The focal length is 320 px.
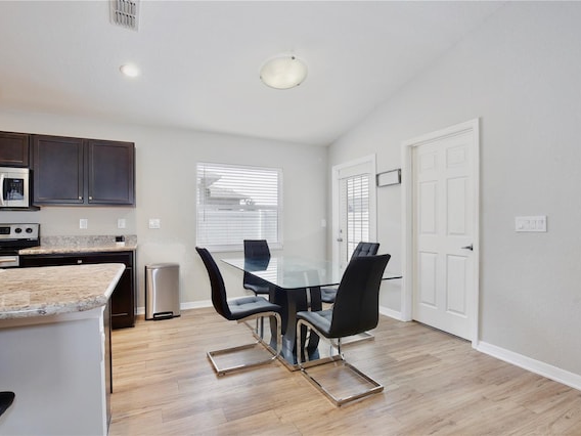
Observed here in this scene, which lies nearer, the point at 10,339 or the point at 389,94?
the point at 10,339

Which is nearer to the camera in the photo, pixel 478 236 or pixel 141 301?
pixel 478 236

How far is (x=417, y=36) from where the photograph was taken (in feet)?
9.71

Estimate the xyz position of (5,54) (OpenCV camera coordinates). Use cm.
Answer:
(-241, -138, 272)

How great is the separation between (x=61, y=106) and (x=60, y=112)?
136 mm

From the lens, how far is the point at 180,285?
4.15m

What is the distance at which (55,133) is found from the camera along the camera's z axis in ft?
11.9

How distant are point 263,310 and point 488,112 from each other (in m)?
2.59

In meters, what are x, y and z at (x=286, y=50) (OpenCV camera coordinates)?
(-0.03, -1.55, 2.95)

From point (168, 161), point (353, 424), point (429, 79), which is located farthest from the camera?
point (168, 161)

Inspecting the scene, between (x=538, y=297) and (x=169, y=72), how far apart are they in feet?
12.3

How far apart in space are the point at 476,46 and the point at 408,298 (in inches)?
103

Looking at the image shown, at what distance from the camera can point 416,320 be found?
11.9ft

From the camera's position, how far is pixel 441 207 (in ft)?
10.9

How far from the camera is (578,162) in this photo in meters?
2.23

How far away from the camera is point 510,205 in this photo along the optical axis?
8.67 ft

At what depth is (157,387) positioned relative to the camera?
7.28 ft

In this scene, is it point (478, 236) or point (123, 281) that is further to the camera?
point (123, 281)

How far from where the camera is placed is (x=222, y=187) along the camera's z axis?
14.6ft

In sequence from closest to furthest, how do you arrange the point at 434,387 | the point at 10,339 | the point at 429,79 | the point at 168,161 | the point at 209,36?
the point at 10,339 < the point at 434,387 < the point at 209,36 < the point at 429,79 < the point at 168,161

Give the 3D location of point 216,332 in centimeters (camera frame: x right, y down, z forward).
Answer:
(-77, 118, 331)

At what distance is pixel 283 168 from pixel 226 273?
69.3 inches

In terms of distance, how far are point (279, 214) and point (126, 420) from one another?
10.8ft
